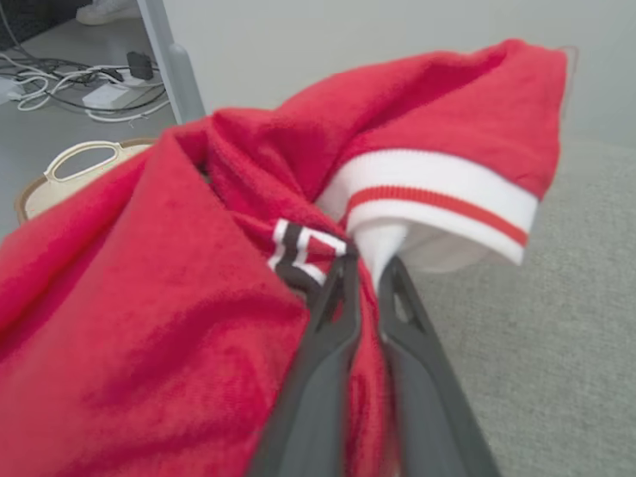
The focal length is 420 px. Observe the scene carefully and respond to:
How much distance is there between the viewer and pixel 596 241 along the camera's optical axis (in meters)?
0.193

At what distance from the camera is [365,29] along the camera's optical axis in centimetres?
60.6

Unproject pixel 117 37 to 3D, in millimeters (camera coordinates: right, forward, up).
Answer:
(-716, 1601, 724)

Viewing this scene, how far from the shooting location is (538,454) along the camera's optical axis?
5.01 inches

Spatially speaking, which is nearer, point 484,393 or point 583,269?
point 484,393

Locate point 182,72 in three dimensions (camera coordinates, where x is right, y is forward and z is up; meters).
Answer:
(-0.252, 0.824, 0.310)

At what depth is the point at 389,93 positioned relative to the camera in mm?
116

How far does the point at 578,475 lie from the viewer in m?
0.121

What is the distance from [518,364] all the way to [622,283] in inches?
2.75

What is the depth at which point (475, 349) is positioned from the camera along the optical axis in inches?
6.19

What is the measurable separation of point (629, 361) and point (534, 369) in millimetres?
37

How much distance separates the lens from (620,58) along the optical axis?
46.4cm

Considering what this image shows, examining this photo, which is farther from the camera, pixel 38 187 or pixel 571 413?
pixel 38 187

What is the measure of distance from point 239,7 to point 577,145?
1.943 feet

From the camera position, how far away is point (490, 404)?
141 millimetres

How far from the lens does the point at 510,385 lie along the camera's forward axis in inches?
5.69

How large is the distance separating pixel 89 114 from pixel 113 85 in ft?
0.453

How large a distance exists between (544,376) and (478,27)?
519mm

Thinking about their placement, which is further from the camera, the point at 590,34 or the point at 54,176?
the point at 54,176

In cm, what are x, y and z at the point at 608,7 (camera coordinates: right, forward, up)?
(33.5, 43.9, 27.1)

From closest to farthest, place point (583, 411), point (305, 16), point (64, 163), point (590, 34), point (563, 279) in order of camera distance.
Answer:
point (583, 411)
point (563, 279)
point (590, 34)
point (305, 16)
point (64, 163)

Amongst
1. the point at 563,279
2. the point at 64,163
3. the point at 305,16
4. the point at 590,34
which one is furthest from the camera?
the point at 64,163

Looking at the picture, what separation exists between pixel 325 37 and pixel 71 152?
0.434 m
